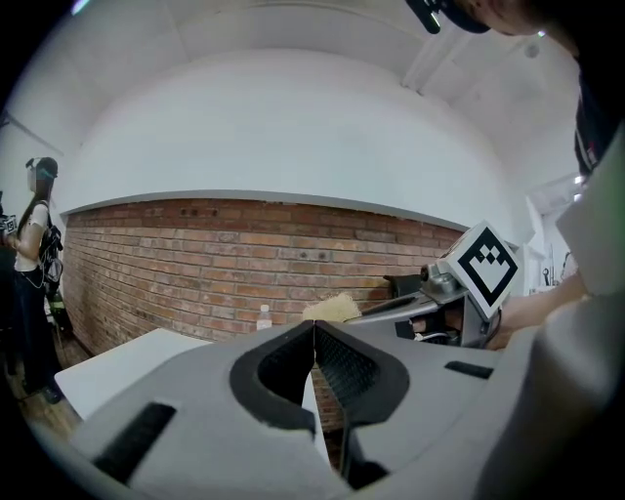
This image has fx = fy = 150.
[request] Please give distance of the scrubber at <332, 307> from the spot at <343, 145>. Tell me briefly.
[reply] Around 0.687 meters, point to point.
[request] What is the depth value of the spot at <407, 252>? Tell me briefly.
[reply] Close to 0.739 meters.
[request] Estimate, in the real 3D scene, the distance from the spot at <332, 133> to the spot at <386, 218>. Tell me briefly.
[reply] Straight line: 0.509 meters.
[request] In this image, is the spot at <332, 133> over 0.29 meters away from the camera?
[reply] Yes
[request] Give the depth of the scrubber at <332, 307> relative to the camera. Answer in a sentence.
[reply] That's 0.166 meters.
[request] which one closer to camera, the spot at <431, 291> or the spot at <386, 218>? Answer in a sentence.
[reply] The spot at <431, 291> is the nearer one.
